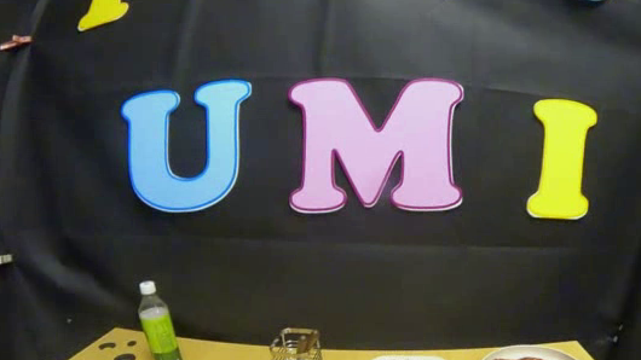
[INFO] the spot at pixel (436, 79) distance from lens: 823 millimeters
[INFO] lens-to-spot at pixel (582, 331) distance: 780 millimeters
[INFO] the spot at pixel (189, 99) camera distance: 906 millimeters
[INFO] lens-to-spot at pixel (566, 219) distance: 785 millimeters
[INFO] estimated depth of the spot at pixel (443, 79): 821 millimeters
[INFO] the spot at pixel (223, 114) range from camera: 891 millimeters
